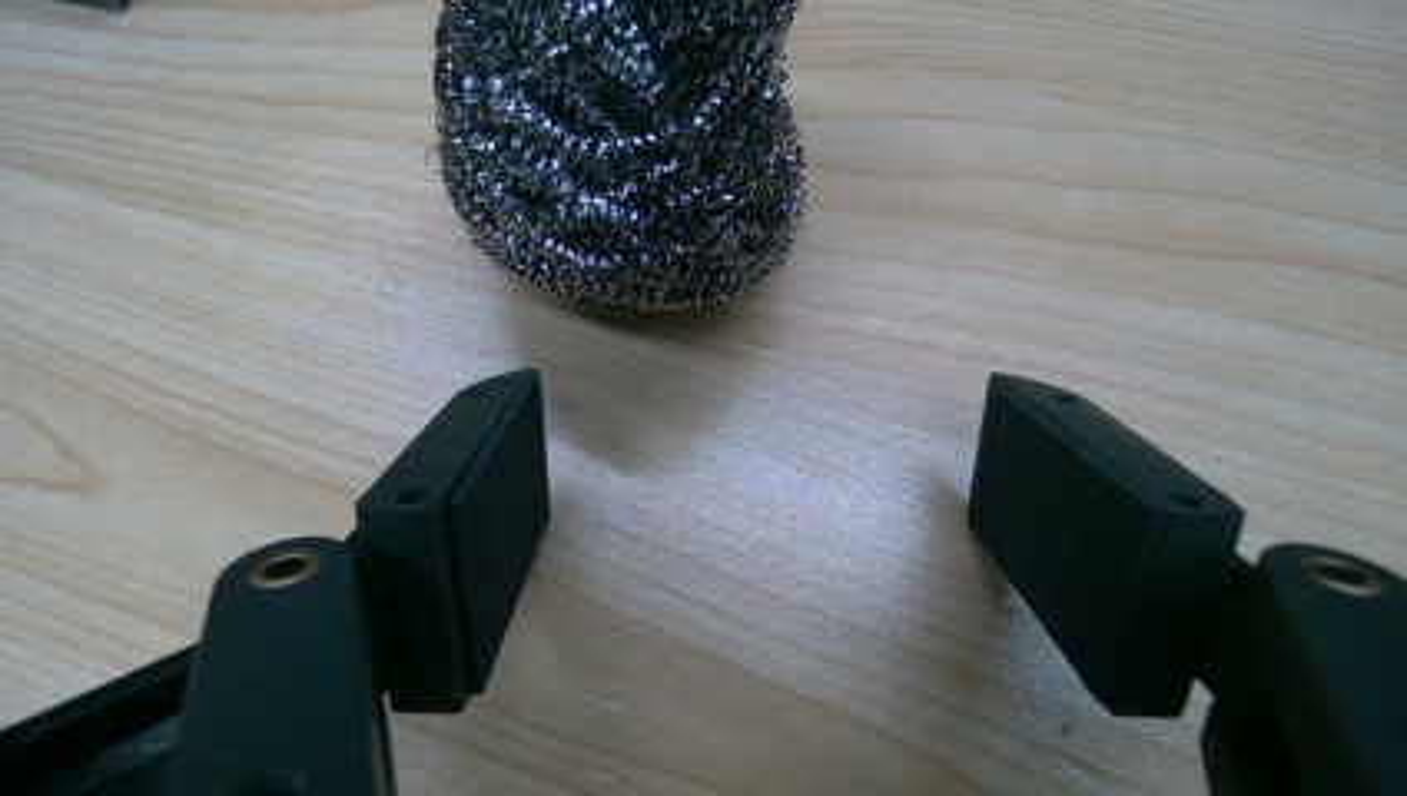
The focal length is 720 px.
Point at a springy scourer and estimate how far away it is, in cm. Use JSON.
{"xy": [622, 144], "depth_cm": 8.9}
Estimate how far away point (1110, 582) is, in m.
0.07
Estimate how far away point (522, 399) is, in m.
0.09
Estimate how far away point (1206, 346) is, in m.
0.12
